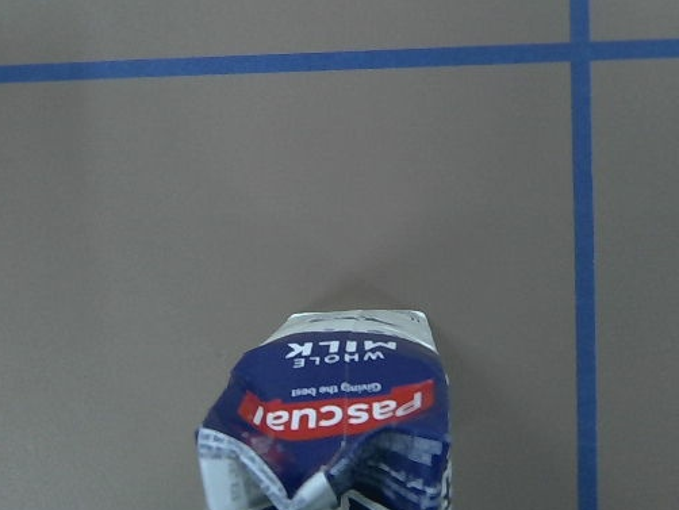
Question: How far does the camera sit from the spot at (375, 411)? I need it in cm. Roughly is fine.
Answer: I'd estimate 18 cm.

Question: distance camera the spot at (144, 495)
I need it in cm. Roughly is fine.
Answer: I'd estimate 35 cm.

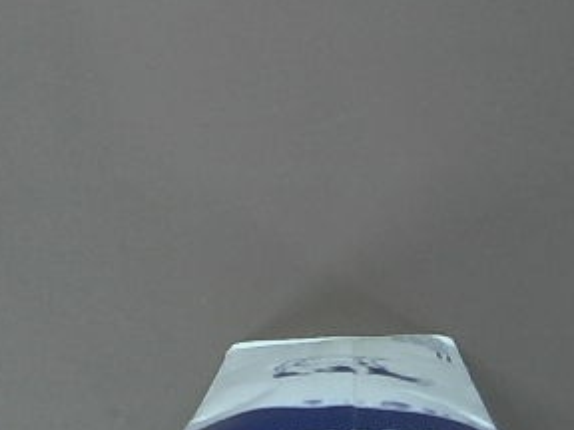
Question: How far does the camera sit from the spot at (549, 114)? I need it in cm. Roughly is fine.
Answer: I'd estimate 30 cm.

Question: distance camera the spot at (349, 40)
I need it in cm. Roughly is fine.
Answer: I'd estimate 30 cm.

